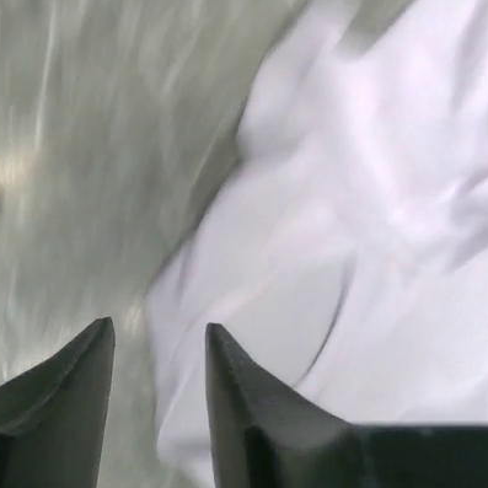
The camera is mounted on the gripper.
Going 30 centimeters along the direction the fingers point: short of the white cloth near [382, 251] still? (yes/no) No.
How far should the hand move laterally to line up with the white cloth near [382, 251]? Right by 15.3 centimeters.
